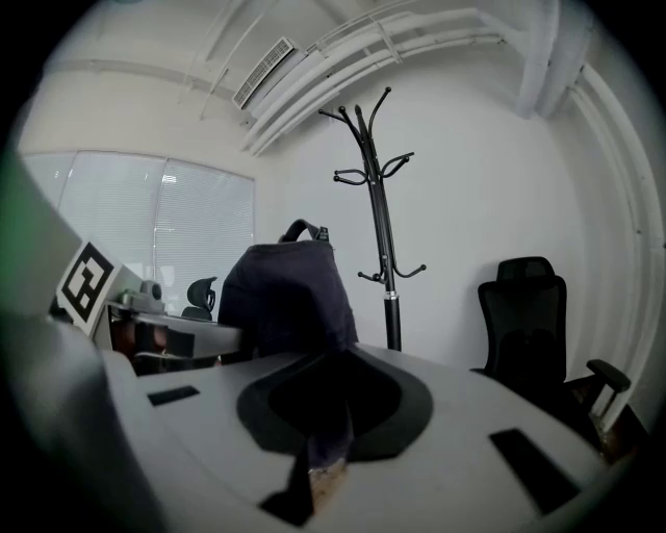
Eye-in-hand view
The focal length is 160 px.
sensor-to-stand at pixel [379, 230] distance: 477 millimeters
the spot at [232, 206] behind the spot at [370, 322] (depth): 382 millimeters
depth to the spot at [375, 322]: 1178 millimeters
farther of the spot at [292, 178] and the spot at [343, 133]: The spot at [292, 178]
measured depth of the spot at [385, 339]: 1126 millimeters
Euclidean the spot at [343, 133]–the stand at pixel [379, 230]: 1425 millimeters
